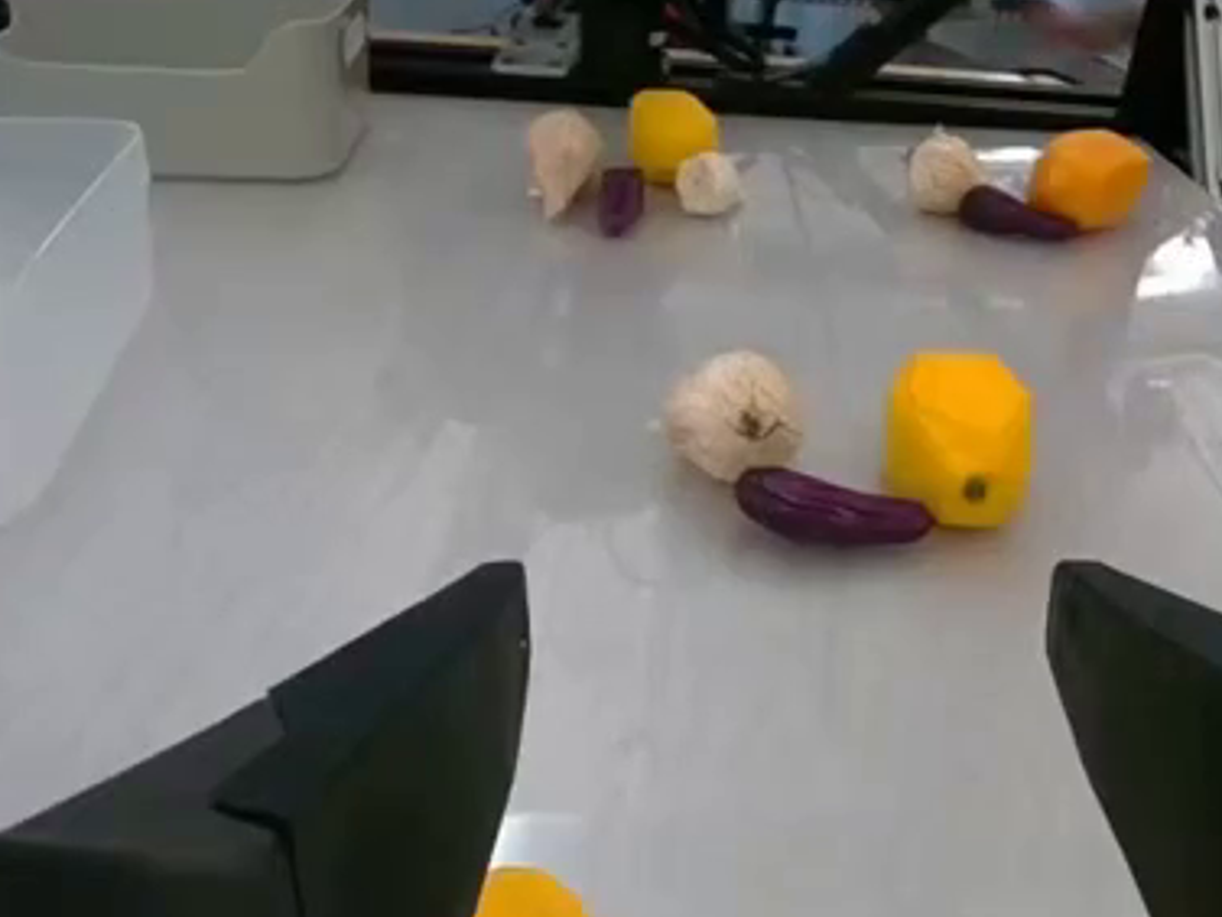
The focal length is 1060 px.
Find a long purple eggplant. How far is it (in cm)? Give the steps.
Location: (810, 512)
Edge pixels: (737, 491), (919, 538)
Size in the image = √((919 - 737)² + (538 - 491)²) = 188 px
Real size ≈ 5.8 cm
Depth = focal length × real size / size in the image = 1060 × 5.8 / 188 = 32.7 cm
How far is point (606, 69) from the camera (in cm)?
69.1
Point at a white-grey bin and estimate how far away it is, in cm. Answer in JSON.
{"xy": [199, 47], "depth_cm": 62.1}
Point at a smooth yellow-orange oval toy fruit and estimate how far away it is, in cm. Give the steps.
Location: (957, 466)
Edge pixels: (885, 438), (1031, 438)
Size in the image = 1031 - 885 = 146 px
Real size ≈ 4.5 cm
Depth = focal length × real size / size in the image = 1060 × 4.5 / 146 = 32.7 cm
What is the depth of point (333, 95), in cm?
54.9
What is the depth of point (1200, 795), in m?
0.08
